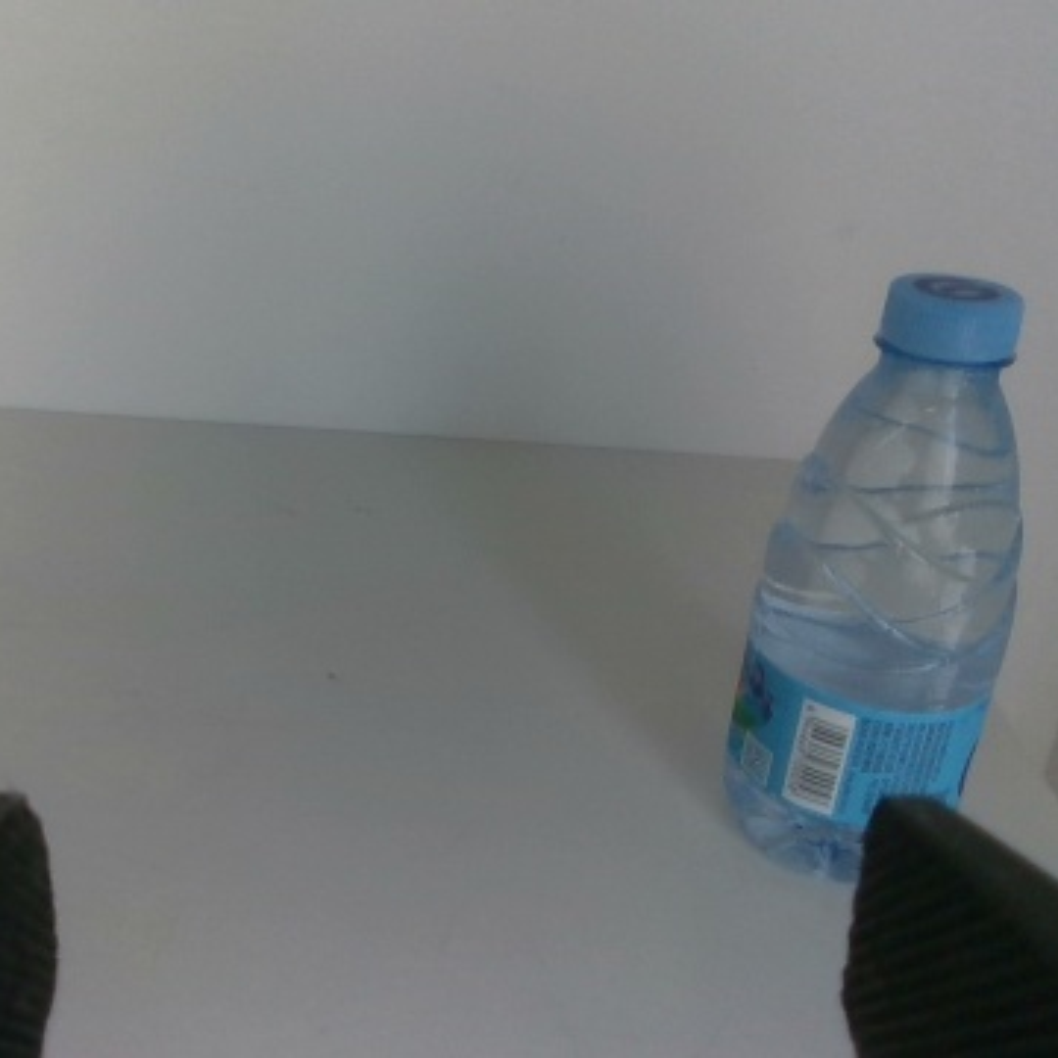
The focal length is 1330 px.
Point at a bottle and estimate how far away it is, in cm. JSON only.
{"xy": [883, 603], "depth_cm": 33.7}
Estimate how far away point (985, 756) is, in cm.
44.3
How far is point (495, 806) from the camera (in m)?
0.40
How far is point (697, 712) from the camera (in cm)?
45.1
